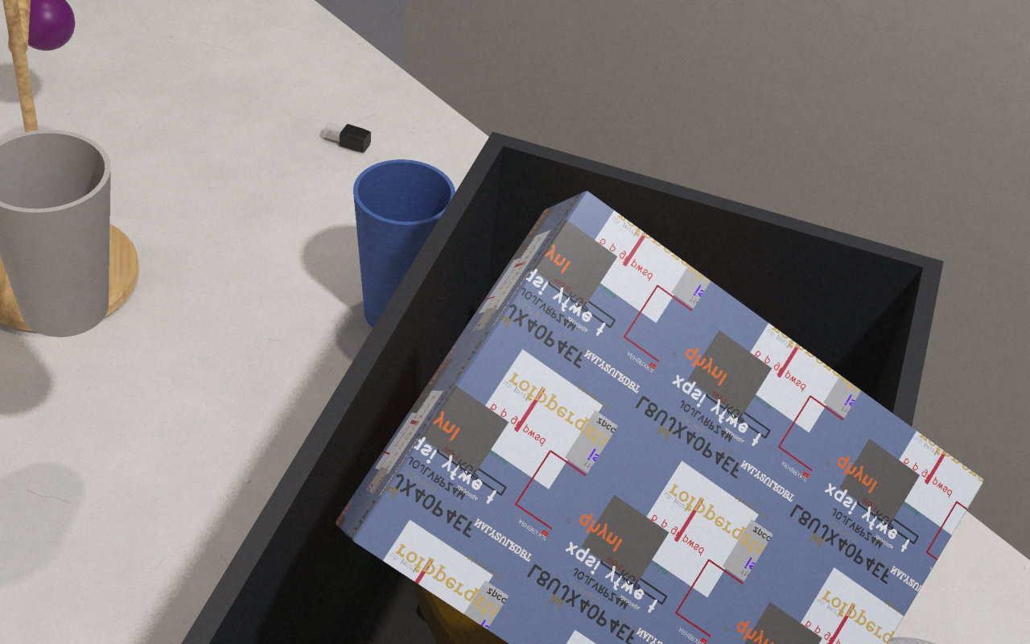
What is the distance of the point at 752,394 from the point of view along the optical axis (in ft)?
1.908

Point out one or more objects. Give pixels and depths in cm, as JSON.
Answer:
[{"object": "plug", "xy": [348, 136], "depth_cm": 115.4}, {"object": "box", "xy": [652, 464], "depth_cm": 57.1}]

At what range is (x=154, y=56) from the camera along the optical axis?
122.8 cm

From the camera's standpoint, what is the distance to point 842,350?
0.842 metres

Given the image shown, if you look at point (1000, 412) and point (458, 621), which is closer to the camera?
point (458, 621)

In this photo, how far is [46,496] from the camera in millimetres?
893

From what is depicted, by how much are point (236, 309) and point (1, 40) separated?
382mm

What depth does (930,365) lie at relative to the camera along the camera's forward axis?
4.585 feet

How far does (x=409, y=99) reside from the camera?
4.002ft

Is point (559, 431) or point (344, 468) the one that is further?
point (344, 468)

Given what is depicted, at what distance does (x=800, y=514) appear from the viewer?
58.4 centimetres

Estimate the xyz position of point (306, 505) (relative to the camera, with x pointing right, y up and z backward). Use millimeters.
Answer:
(-93, -82, -656)

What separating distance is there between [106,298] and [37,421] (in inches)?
6.11

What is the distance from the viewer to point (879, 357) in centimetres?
83.7

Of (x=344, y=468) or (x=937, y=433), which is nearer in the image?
(x=344, y=468)

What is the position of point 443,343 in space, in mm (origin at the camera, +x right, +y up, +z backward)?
(-40, -12, -831)

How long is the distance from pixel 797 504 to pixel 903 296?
25.6cm

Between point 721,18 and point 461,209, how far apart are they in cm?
71.2
